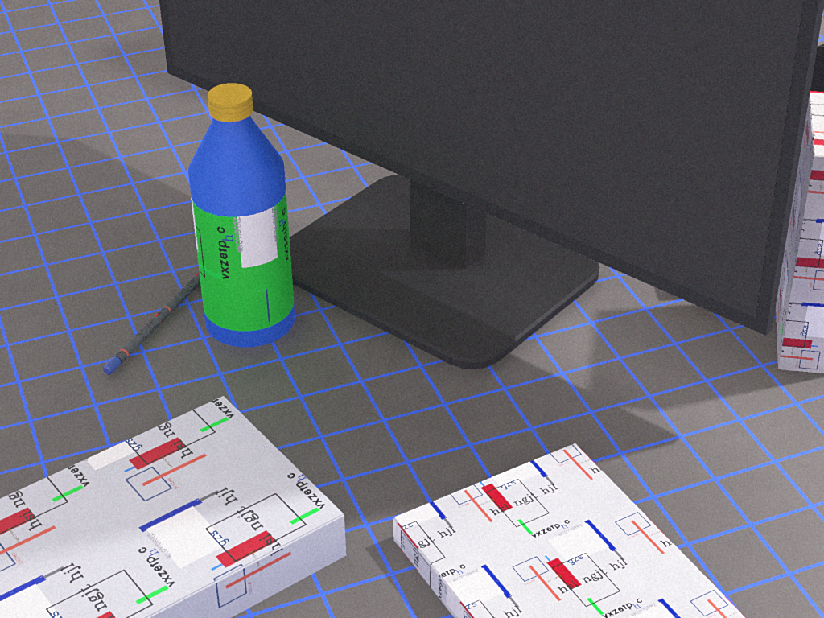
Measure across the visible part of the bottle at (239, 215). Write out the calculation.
Physical span ≈ 6.5 cm
Endpoints: (194, 220), (287, 210)
Span in the image = sqrt((287 - 194)^2 + (220 - 210)^2) = 94 px
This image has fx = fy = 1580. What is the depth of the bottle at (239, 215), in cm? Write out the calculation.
Distance = focal length * physical span / span in the image = 1580 * 6.5 / 94 = 109.3 cm
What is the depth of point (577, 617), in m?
0.923
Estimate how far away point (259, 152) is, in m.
1.084
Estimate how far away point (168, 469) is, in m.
1.005
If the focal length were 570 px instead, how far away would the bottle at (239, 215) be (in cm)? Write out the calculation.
Distance = focal length * physical span / span in the image = 570 * 6.5 / 94 = 39.4 cm
